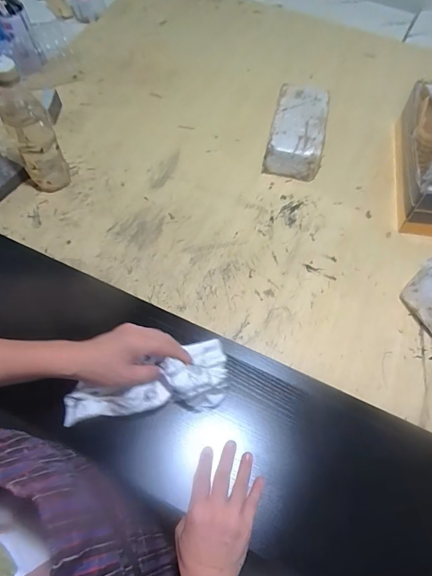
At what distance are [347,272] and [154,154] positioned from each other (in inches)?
19.05

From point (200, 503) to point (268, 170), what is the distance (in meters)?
0.642

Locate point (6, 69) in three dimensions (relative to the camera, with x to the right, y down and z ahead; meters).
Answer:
(-0.326, -0.335, 0.630)

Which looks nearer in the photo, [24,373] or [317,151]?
[24,373]

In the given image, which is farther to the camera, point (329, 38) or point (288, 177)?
point (329, 38)

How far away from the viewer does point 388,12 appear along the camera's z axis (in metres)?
1.155

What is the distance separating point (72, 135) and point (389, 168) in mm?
696

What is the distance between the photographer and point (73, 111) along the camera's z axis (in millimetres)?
936

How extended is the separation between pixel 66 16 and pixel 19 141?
2.586 ft

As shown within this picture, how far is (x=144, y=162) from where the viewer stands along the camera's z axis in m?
0.816

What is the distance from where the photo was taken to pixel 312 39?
1002 mm

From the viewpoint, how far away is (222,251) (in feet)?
2.246

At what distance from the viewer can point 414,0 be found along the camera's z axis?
3.761ft

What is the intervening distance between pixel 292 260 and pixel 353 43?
0.674m

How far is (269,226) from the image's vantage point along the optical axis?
719 millimetres

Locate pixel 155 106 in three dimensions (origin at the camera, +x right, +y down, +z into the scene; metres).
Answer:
(-0.139, -0.418, 0.919)

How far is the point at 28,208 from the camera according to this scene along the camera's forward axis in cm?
76.0

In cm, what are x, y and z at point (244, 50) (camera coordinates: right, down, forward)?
(7.7, -59.4, 100.2)

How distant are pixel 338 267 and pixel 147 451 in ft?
1.482

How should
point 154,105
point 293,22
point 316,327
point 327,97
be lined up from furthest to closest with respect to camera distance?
point 293,22 > point 154,105 > point 327,97 > point 316,327

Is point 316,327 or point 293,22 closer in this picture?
point 316,327

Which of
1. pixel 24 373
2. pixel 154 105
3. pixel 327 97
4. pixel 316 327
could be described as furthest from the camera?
pixel 154 105

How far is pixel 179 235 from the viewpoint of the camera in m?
0.707
